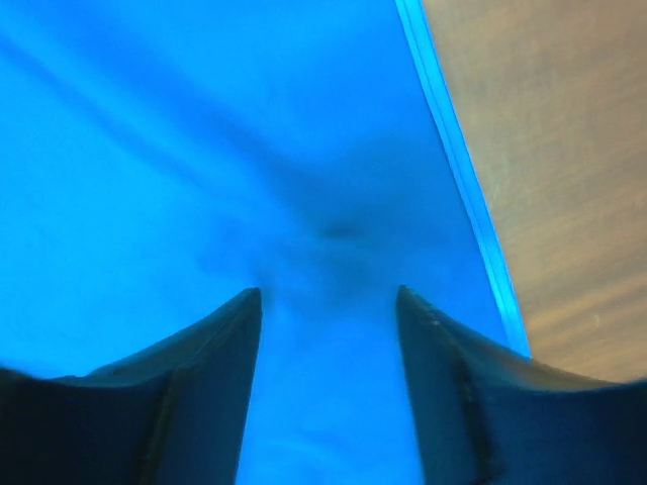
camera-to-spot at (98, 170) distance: 168 millimeters
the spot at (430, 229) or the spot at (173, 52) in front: the spot at (173, 52)
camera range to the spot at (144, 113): 159 millimeters
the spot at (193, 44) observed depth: 149 millimeters
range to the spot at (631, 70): 151 millimeters
